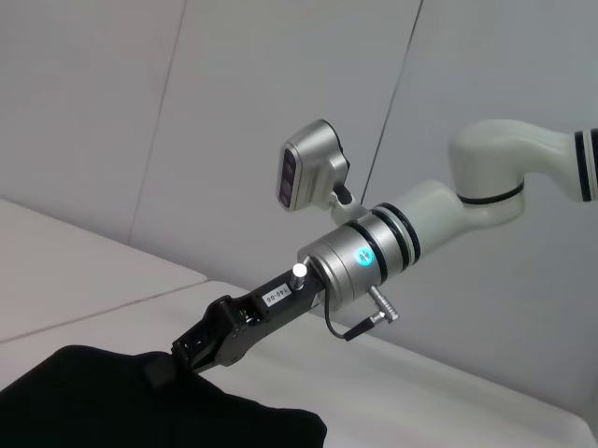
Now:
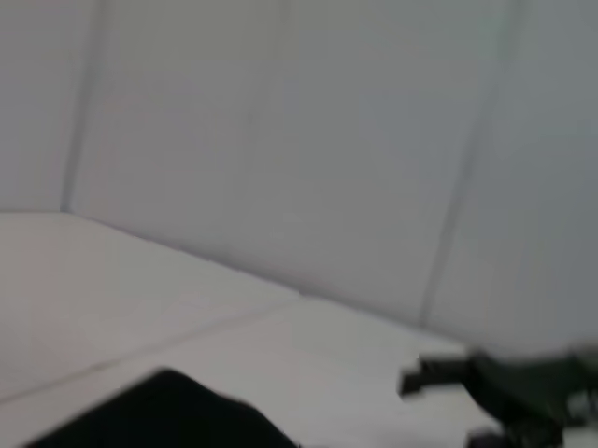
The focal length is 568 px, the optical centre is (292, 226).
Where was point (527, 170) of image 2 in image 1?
[438, 177]
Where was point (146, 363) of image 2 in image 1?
[28, 356]
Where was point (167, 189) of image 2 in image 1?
[72, 169]
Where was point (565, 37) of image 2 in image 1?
[482, 51]
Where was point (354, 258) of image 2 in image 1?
[266, 253]
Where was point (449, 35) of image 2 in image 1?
[374, 37]
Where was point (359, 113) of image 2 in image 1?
[280, 107]
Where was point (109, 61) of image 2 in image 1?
[16, 25]
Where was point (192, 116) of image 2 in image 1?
[104, 93]
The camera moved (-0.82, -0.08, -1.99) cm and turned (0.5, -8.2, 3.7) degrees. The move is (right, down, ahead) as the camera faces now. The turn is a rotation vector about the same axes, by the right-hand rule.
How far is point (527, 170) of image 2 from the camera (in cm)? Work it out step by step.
Match in image 1: (438, 177)
Lens distortion: small
Corrected for the turn = (438, 177) rotated by (-0.5, 8.2, -3.7) degrees = (525, 167)
Disparity in y = 167 - 170 = -3 px, too small to triangulate
Depth by eye ≈ 78.5 cm
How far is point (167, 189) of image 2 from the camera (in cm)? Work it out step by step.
Match in image 1: (72, 169)
Lens distortion: small
Corrected for the turn = (72, 169) rotated by (-0.5, 8.2, -3.7) degrees = (158, 188)
Disparity in x = 158 - 167 = -9 px, too small to triangulate
Depth by eye ≈ 104.1 cm
